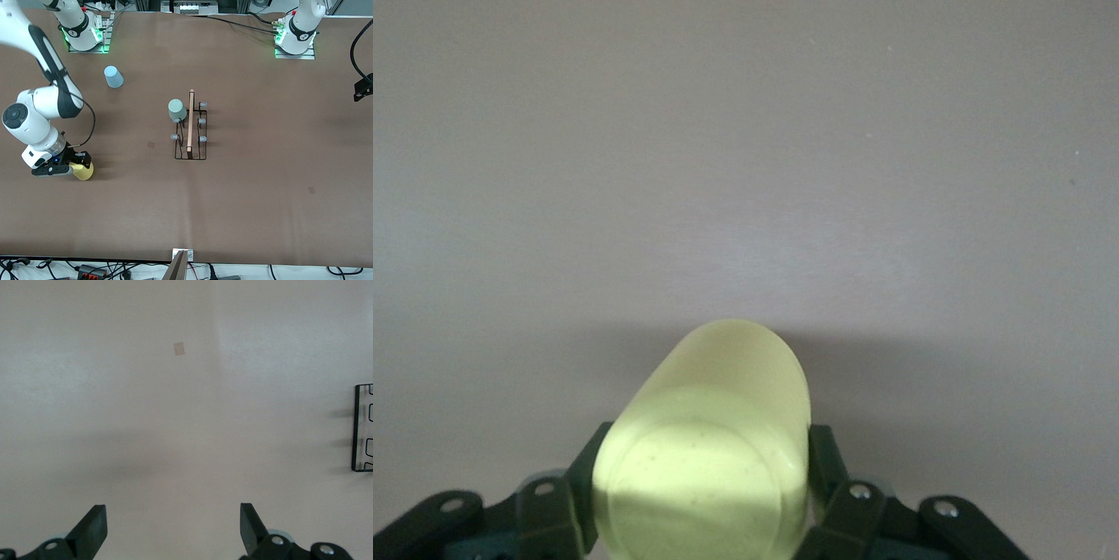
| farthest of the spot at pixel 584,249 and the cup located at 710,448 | The spot at pixel 584,249. |
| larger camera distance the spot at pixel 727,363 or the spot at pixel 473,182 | The spot at pixel 473,182. |
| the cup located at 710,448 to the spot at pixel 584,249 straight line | 19.4 centimeters. |
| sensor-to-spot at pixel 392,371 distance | 27.6 centimeters. |
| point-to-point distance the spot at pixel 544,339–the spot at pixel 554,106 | 14.2 centimeters. |
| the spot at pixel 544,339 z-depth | 26.9 centimeters. |
